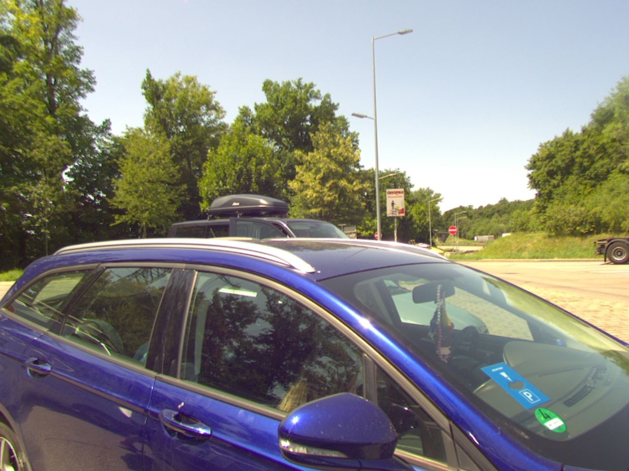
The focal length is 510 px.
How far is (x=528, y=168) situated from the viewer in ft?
166

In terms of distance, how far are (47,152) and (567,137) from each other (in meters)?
44.2

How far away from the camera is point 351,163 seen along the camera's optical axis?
24.3 metres

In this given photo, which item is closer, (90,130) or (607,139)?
(90,130)

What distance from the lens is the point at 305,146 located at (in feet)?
245

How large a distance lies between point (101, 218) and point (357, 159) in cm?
2311

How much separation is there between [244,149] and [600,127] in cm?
3532

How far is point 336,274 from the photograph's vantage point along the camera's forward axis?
102 inches

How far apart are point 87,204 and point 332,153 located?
2486 centimetres

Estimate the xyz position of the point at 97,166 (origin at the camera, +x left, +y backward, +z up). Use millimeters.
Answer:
(16491, -38123, 5129)

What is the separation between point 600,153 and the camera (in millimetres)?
48908

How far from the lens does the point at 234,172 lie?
3479 cm

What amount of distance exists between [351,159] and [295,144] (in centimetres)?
4755

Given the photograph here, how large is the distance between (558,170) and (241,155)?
29.6m

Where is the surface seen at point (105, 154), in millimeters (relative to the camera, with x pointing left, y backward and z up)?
(16293, -39026, 6107)

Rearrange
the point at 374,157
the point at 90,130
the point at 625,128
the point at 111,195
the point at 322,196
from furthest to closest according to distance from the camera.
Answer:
the point at 625,128, the point at 90,130, the point at 111,195, the point at 374,157, the point at 322,196

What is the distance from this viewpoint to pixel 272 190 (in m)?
36.0

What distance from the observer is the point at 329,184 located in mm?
23879

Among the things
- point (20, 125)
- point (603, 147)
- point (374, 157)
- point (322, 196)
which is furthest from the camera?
point (603, 147)

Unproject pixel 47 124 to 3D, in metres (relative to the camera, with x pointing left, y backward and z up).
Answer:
(16.68, -31.28, 6.72)

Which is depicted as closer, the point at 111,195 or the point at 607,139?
the point at 111,195

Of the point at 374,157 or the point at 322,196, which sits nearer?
the point at 322,196

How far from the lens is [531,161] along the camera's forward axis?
164 feet
